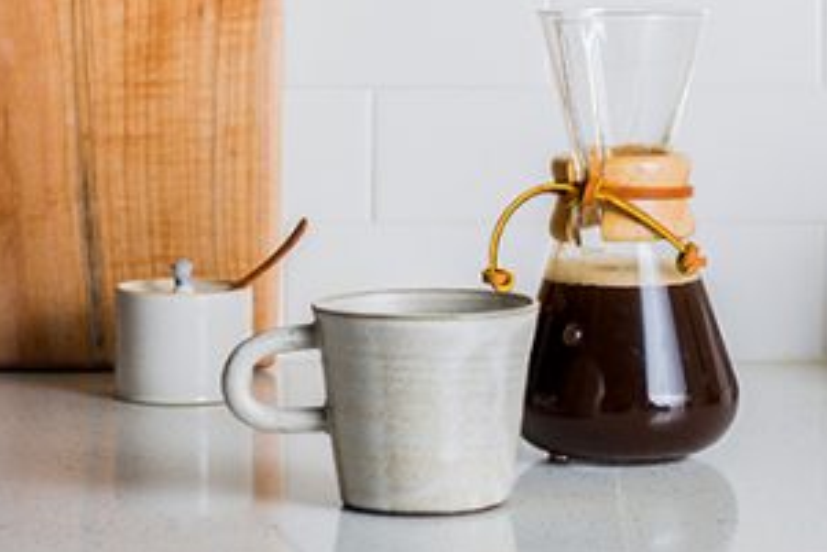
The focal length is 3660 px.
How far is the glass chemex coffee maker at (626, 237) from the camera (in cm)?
177.6
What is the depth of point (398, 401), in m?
1.690
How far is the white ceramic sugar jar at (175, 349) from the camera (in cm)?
192.2
